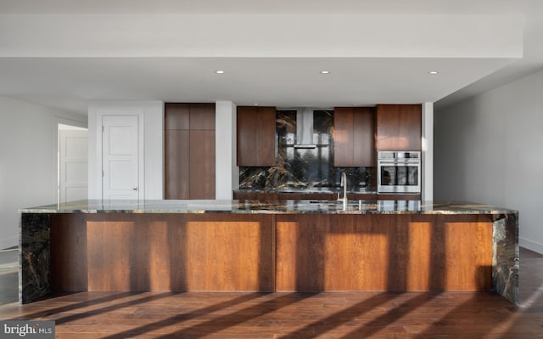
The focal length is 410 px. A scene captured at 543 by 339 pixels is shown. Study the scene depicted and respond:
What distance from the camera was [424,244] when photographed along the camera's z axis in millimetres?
3859

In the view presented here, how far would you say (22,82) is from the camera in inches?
194

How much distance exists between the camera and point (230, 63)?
13.2 ft

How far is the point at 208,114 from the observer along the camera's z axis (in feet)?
21.5

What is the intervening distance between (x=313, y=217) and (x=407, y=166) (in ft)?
10.6

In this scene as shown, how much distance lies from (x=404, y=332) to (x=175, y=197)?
14.6 feet

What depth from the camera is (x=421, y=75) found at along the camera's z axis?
4.47 meters

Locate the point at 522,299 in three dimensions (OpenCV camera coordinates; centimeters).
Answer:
(222, 115, 364)

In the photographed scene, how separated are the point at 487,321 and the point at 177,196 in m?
4.72

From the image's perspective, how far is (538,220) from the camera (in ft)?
18.6

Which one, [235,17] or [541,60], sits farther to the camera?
[541,60]

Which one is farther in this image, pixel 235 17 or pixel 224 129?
pixel 224 129

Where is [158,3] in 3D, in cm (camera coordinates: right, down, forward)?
(-96, -141, 349)

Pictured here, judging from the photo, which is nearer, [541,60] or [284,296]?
[284,296]

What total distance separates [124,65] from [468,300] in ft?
12.8

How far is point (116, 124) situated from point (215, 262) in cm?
351

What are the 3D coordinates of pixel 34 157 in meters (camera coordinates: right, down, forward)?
(-4.01, -0.20, 6.95)

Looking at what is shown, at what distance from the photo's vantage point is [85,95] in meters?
5.80

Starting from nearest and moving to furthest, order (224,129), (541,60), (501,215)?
(501,215)
(541,60)
(224,129)

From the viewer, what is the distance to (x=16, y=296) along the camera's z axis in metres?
3.74

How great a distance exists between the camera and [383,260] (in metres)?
3.87

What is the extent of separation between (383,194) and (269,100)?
7.68ft

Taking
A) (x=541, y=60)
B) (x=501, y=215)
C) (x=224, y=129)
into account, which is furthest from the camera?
(x=224, y=129)
